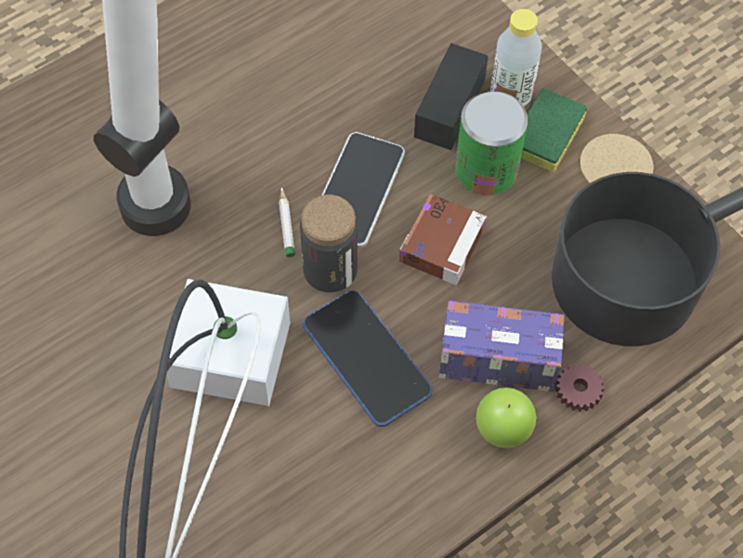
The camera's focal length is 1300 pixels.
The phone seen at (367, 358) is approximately 7 cm in width.
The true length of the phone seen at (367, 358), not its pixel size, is 15 cm.
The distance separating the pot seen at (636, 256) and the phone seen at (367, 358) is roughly 33 cm.
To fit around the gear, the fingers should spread 5 cm.
